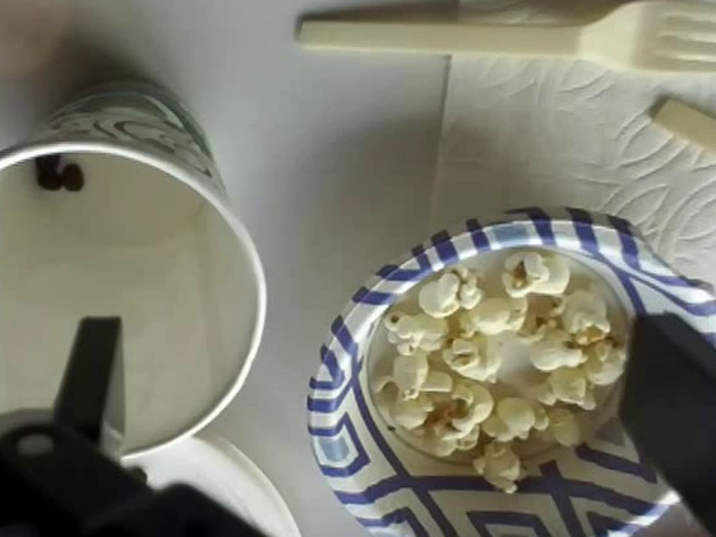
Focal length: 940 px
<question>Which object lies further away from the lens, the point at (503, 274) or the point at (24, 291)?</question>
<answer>the point at (503, 274)</answer>
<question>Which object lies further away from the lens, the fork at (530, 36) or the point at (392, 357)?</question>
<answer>the point at (392, 357)</answer>
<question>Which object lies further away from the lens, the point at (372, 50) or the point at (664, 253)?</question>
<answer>the point at (664, 253)</answer>
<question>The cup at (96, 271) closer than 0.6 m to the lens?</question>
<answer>yes</answer>
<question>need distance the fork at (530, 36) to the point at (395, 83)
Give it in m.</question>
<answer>0.045 m</answer>
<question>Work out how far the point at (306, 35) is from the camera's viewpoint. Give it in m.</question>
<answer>0.305 m</answer>
